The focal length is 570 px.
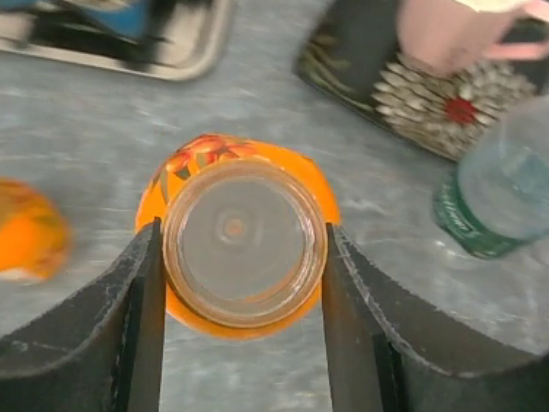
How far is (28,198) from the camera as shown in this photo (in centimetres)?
37.7

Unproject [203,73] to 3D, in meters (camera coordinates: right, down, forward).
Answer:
(-0.063, -0.117, 0.495)

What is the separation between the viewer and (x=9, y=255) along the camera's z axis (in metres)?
0.366

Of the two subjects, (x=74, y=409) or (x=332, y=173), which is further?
(x=332, y=173)

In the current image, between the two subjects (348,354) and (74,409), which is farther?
(348,354)

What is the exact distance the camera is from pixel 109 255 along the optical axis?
443mm

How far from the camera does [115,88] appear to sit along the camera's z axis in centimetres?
48.8

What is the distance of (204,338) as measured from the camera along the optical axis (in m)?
0.426

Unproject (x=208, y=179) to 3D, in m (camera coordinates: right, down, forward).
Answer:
(-0.015, -0.006, 0.131)

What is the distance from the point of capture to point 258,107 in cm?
48.7

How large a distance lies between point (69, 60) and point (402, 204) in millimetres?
313

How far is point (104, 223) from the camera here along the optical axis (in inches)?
17.73

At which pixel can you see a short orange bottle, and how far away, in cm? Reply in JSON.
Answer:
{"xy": [10, 229], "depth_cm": 35.6}

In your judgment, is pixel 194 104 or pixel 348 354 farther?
pixel 194 104

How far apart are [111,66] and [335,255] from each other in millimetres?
419

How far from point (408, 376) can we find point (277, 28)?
0.485 m

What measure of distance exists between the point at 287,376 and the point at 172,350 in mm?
86

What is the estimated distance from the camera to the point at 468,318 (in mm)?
438

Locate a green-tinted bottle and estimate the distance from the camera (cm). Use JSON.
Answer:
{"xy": [511, 182], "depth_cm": 31.3}
